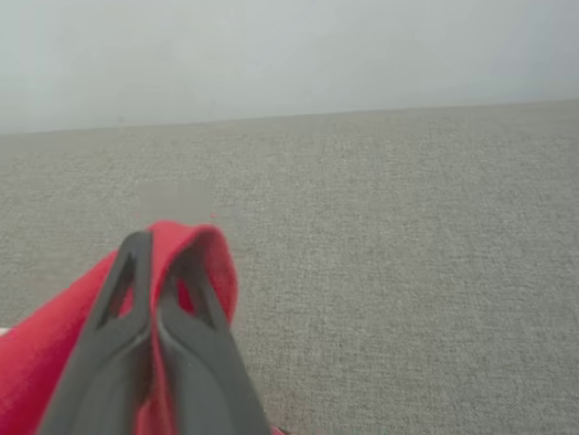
Which of the spot at 438,80 or the spot at 422,136 is the shorter distance from the camera?
the spot at 422,136

Which of the spot at 295,267 or the spot at 546,34 is the shorter distance from the camera?
the spot at 295,267

Which of the spot at 274,340 or the spot at 421,36 is the shorter distance from the camera?
the spot at 274,340

Estimate the camera's range to the spot at 401,4.
around 20.1 inches

Taking depth into account, what's the distance between the spot at 421,36 and the spot at 401,4?
around 1.4 inches

